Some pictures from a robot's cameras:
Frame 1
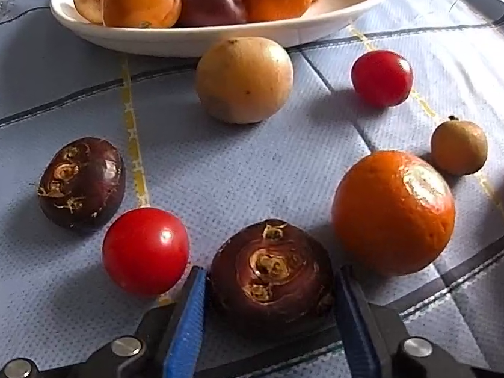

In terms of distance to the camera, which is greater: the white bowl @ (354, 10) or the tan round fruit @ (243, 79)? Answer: white bowl
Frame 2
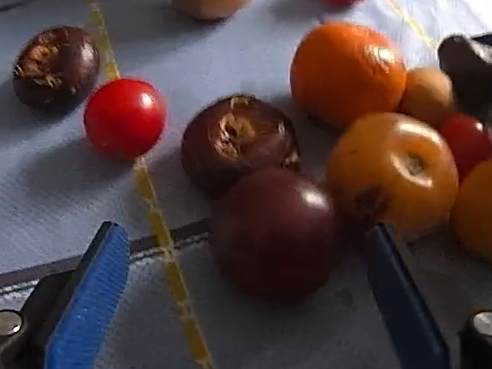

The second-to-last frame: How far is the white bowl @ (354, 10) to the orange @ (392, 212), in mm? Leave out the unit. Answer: 131
